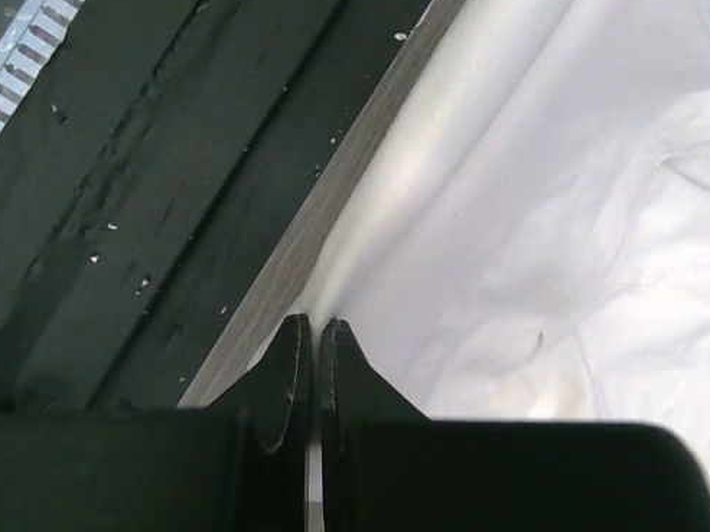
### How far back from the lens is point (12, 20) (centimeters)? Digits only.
26.7

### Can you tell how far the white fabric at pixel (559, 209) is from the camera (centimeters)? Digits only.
29.8

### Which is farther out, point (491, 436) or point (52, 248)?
point (52, 248)

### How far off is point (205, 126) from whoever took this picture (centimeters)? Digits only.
28.7

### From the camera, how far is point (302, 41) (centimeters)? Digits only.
29.3

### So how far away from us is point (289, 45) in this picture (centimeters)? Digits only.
29.2

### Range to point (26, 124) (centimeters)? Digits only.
27.1

